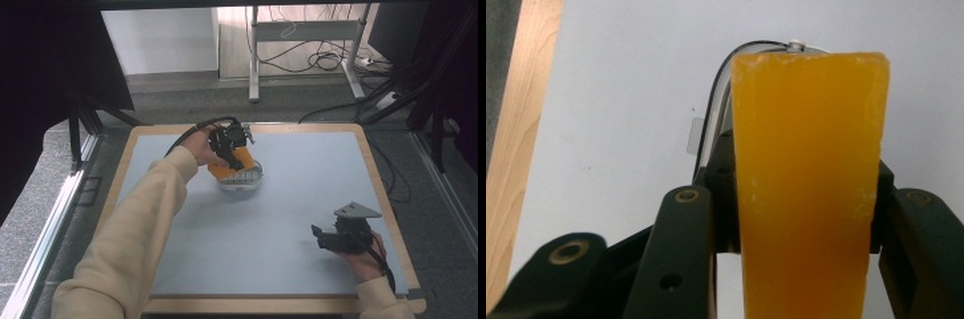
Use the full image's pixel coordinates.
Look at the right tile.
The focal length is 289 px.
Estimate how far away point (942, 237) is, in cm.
6.2
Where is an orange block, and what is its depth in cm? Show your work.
Location: (807, 180)
Endpoints: (737, 186), (877, 186)
Size in pixels = 877 - 737 = 140 px
Actual size ≈ 3.6 cm
Distance = focal length × actual size / size in pixels = 289 × 3.6 / 140 = 7.4 cm
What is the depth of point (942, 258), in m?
0.056
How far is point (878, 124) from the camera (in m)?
0.070
